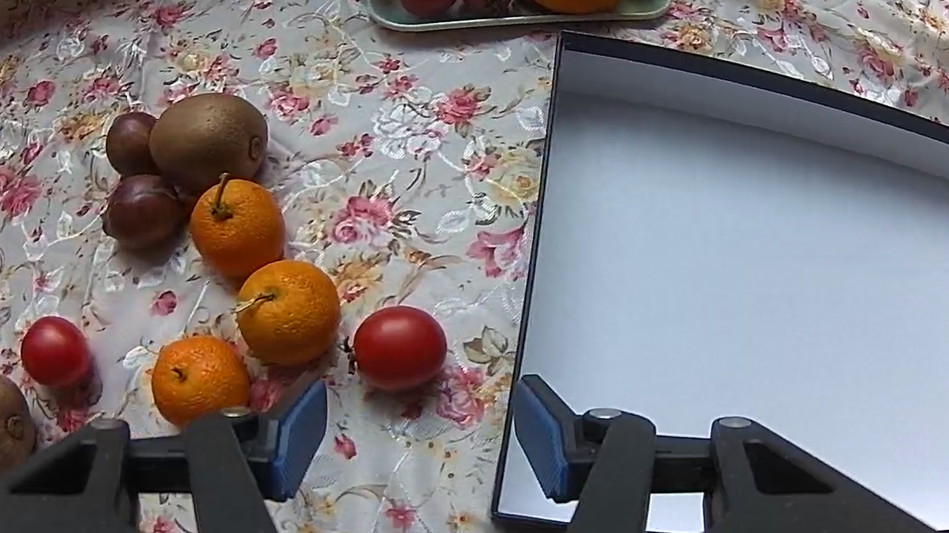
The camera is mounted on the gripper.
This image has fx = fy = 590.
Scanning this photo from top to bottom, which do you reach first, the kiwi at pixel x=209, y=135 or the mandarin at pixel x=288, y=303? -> The kiwi.
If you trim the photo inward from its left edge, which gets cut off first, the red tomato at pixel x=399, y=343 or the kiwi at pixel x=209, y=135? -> The kiwi.
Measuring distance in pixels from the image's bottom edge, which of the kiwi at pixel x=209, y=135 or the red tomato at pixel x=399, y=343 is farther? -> The kiwi.
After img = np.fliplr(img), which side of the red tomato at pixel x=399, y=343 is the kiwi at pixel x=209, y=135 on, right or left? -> Right.
